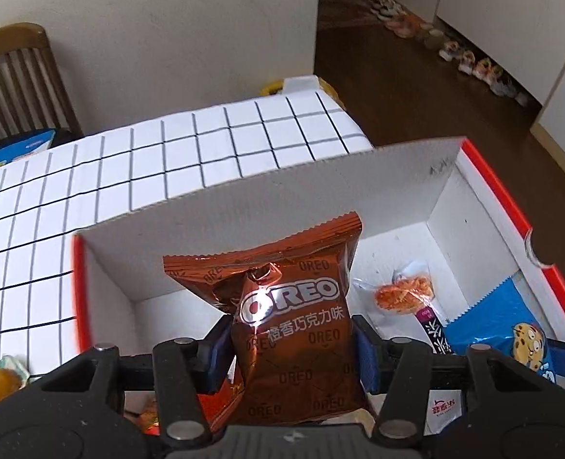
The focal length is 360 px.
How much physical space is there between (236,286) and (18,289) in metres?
0.283

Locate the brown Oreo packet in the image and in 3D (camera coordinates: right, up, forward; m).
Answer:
(282, 306), at (0.000, -0.024, 0.111)

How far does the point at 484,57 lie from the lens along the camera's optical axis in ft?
5.575

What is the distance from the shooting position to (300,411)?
113 millimetres

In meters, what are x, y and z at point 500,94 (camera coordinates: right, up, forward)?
(1.199, 0.758, 1.645)

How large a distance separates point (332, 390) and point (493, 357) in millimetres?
56

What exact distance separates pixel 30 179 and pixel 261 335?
390mm

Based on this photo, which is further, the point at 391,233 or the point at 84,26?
the point at 84,26

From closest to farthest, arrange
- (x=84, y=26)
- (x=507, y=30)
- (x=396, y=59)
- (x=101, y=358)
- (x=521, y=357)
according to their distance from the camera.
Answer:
(x=101, y=358) → (x=521, y=357) → (x=84, y=26) → (x=507, y=30) → (x=396, y=59)

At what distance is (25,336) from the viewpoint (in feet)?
0.829

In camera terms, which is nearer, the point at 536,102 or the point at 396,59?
the point at 536,102

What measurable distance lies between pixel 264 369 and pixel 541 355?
0.412 ft

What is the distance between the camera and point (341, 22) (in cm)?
202.8

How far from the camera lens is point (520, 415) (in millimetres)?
54

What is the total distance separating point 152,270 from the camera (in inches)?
9.53

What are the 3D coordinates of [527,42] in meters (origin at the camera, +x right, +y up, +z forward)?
(1.186, 0.922, 1.292)

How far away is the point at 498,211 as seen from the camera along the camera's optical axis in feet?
0.699

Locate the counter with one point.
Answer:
[102, 185]

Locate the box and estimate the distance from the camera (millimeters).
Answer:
(248, 199), 221 millimeters

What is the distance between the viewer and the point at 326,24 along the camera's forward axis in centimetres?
200.2
